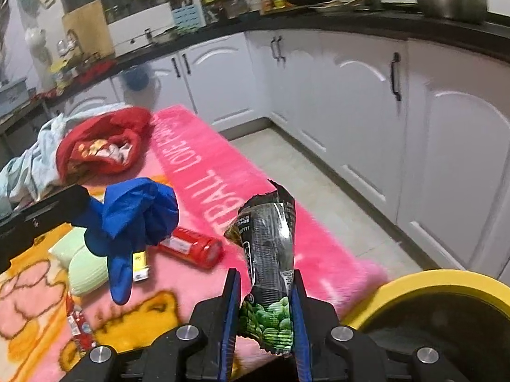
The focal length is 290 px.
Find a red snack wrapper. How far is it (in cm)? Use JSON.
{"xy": [200, 250], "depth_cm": 28.1}
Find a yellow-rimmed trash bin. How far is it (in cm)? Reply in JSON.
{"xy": [471, 316], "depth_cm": 25.6}
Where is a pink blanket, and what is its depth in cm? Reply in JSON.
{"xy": [210, 176], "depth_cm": 43.2}
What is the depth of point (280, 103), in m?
1.486
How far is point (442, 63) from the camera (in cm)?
44.7
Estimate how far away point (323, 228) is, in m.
0.308
